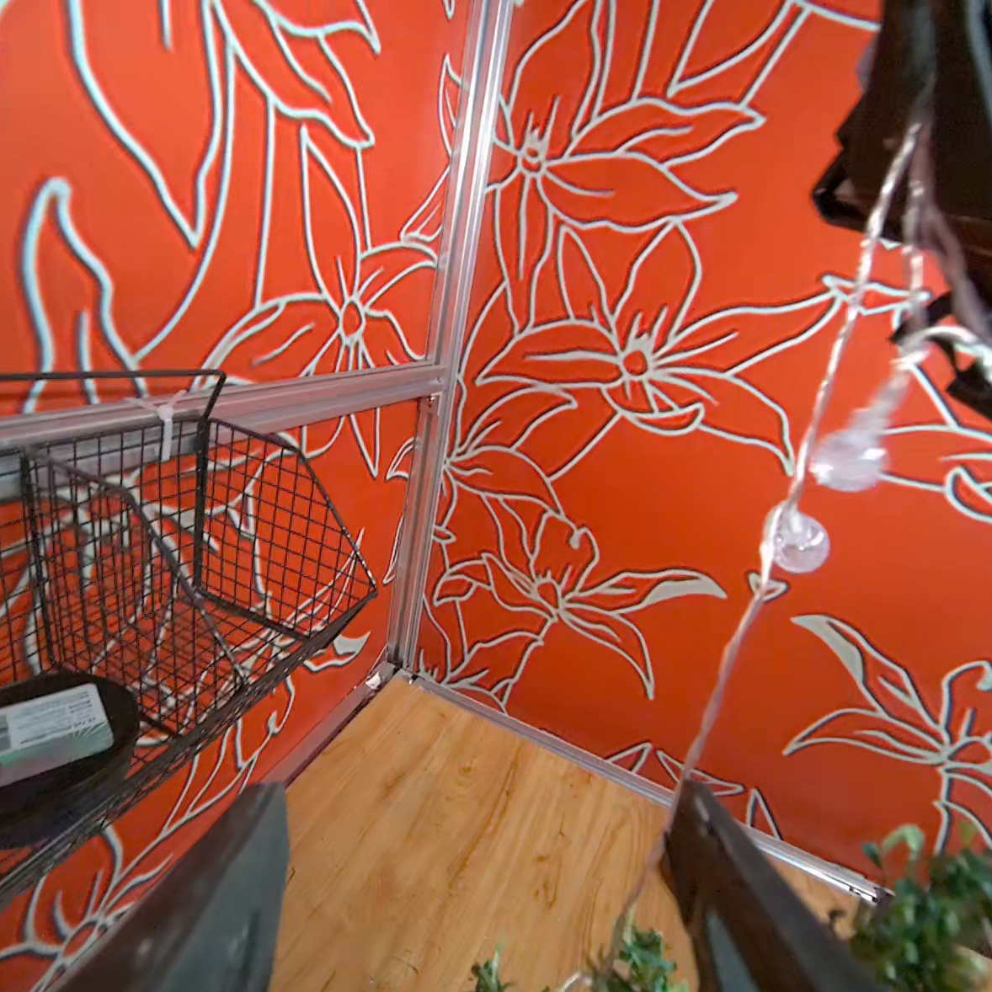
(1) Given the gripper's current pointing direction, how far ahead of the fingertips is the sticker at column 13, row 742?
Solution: 4.6 in
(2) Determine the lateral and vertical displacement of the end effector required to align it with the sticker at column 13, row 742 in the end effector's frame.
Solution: 8.3 in left; 4.9 in down
